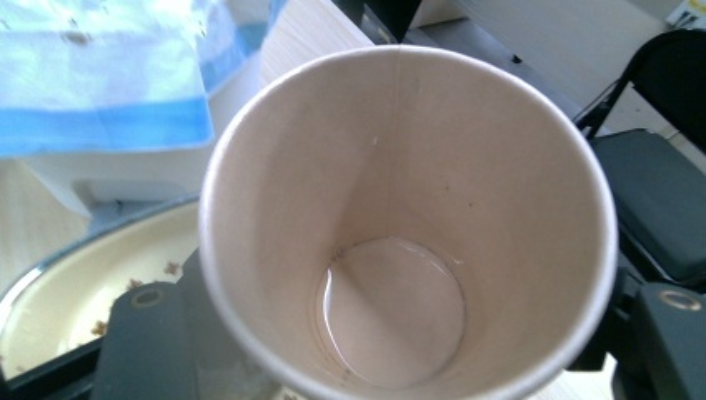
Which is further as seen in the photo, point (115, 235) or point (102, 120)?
point (115, 235)

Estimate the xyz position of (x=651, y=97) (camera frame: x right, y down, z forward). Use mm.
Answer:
(606, -208, 723)

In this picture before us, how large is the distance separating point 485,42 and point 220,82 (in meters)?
2.131

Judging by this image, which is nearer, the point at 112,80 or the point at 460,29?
the point at 112,80

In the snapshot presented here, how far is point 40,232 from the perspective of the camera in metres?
0.286

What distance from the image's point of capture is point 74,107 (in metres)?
0.143

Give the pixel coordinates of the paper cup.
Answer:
(408,225)

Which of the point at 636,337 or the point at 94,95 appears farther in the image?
the point at 94,95

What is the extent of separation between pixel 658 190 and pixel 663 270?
22.0 cm

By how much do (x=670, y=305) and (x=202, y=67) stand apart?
15.3cm

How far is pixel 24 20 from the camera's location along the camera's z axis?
0.421ft

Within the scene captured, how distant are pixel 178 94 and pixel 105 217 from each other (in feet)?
0.615

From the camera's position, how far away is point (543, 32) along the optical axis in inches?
54.52

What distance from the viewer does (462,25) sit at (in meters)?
2.014

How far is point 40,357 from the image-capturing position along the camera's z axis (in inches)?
5.79

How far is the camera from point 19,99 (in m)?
0.144

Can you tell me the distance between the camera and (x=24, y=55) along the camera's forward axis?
13.4cm

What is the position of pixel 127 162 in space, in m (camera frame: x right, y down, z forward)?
(-0.144, -0.025, 0.231)
